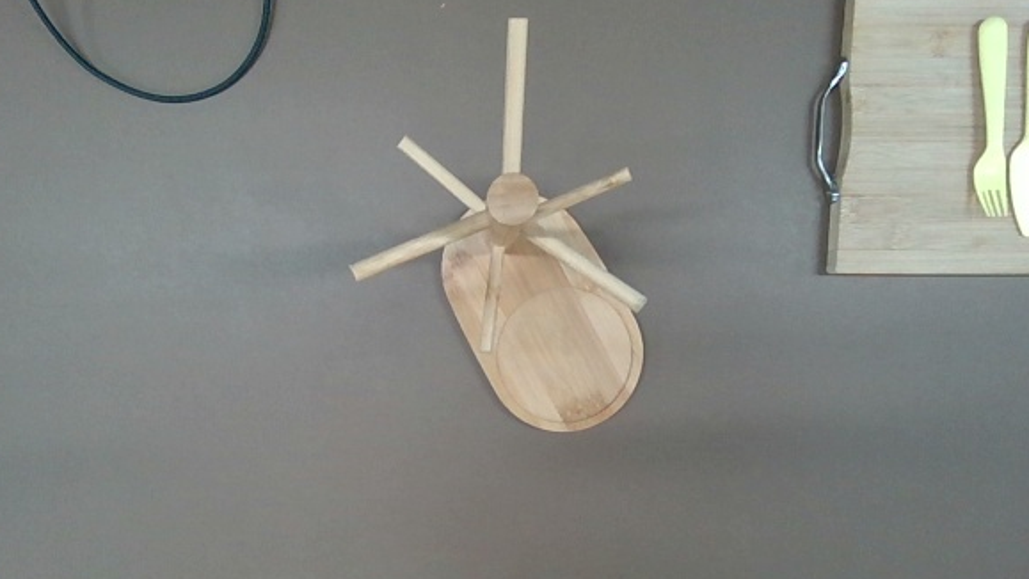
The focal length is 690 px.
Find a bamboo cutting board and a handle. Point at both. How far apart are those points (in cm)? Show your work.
Bamboo cutting board: at (909, 214), depth: about 58.0 cm
Handle: at (990, 31), depth: about 55.3 cm
Offset in the image plane: about 14.8 cm
Depth offset = 58.0 - 55.3 = 2.7 cm
Distance = sqrt(offset in the image plane^2 + depth offset^2) = sqrt(14.8^2 + 2.7^2) = 15.0 cm
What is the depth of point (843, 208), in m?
0.580
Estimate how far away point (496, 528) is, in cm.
64.1
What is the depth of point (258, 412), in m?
0.629
